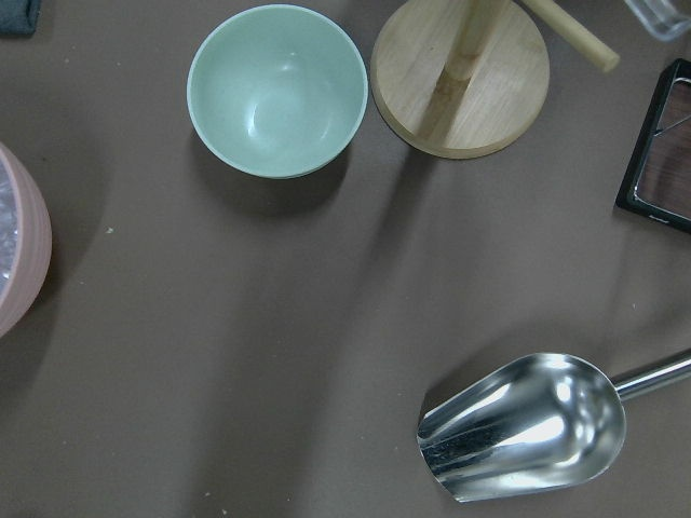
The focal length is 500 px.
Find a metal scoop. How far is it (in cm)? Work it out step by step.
Location: (538, 426)
Endpoints: (547, 353), (568, 486)
Apparent size = √((568 − 547)² + (486 − 353)²) = 135 px
Physical size ≈ 9.6 cm
Distance = focal length × physical size ÷ apparent size = 500 × 9.6 ÷ 135 = 35.6 cm
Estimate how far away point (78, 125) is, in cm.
42.6
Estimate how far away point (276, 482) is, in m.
0.392
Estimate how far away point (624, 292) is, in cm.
40.4
